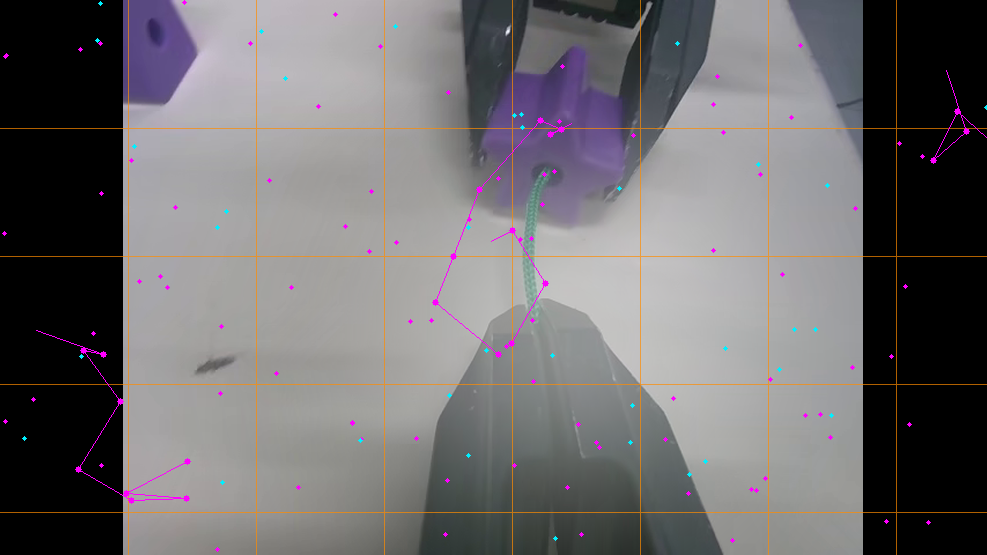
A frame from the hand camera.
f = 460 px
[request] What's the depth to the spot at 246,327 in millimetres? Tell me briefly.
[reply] Approximately 100 mm.
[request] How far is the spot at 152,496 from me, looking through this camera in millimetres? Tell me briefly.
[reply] Roughly 81 mm from the viewpoint.
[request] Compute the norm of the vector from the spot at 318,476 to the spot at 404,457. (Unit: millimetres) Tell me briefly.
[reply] Straight line: 16 mm.
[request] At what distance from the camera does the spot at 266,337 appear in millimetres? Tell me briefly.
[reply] Approximately 99 mm.
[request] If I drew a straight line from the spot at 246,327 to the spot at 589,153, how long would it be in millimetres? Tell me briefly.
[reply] Just about 84 mm.
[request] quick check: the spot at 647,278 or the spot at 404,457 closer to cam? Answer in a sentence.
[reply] I'd say the spot at 404,457.
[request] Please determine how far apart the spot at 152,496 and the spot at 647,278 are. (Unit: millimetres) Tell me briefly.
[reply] Best guess: 110 mm.
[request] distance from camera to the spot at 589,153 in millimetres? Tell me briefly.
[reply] Estimated at 97 mm.
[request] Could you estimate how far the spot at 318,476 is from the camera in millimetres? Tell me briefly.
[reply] 83 mm from the camera.
